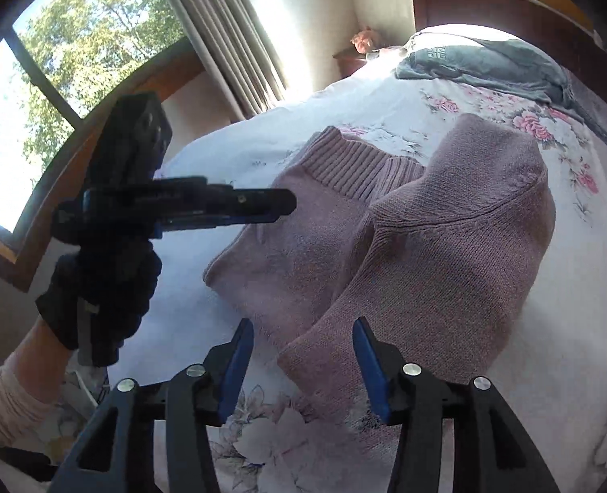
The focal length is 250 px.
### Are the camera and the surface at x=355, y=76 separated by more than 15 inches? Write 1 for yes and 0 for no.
1

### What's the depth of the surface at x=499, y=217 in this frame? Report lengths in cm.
Looks like 13 centimetres.

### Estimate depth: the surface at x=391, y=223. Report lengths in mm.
The camera is 168 millimetres from the surface at x=391, y=223.

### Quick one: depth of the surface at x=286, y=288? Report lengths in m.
Somewhere near 0.25 metres.

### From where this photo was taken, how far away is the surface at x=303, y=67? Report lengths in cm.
Around 125 centimetres.

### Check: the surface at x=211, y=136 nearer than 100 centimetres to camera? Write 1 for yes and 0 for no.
1

